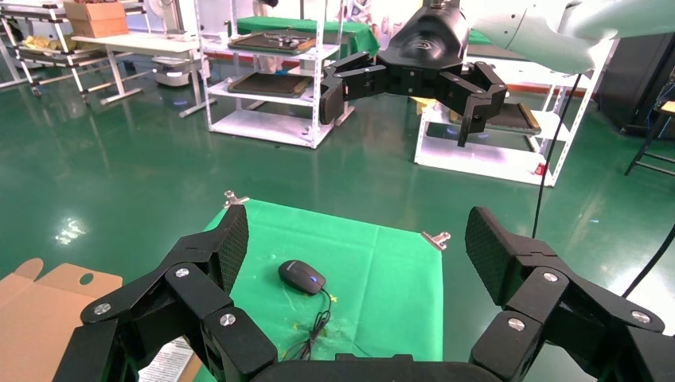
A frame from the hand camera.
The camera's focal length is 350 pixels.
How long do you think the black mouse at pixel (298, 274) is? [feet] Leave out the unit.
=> 0.3
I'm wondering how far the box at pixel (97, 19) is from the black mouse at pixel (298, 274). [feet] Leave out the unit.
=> 10.4
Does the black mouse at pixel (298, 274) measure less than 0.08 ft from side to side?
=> No.
